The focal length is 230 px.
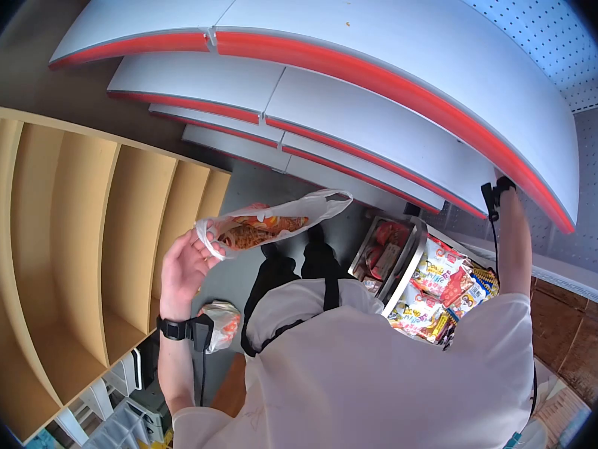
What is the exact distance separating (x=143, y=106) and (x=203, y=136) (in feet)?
1.453

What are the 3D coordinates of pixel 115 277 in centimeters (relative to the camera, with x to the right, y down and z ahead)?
(-81.3, 23.5, 75.8)

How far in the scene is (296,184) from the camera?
143.3 cm

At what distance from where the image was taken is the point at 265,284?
2.435ft

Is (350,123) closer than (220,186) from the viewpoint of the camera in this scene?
Yes

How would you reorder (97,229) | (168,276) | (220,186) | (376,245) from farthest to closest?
1. (220,186)
2. (376,245)
3. (97,229)
4. (168,276)

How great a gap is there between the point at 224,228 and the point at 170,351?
0.593 m

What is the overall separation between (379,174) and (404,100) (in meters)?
0.599

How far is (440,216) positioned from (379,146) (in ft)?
2.253

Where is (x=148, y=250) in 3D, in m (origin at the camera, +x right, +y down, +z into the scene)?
(-0.609, 0.104, 0.780)

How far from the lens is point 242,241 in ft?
2.832

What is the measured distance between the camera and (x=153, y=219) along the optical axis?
76.4 centimetres

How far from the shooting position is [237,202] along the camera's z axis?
4.870 ft

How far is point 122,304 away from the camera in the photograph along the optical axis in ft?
2.560

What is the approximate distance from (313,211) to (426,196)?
450mm

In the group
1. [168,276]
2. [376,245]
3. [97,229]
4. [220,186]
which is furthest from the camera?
[220,186]

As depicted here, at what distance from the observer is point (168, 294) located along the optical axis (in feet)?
1.049

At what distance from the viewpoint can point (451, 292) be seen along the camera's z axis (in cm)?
61.5

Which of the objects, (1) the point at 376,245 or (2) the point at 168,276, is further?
(1) the point at 376,245

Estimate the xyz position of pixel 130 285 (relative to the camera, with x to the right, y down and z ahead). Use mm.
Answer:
(-728, 267, 774)

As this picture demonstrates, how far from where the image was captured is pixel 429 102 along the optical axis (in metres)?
0.202

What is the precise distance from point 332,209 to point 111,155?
69.8cm
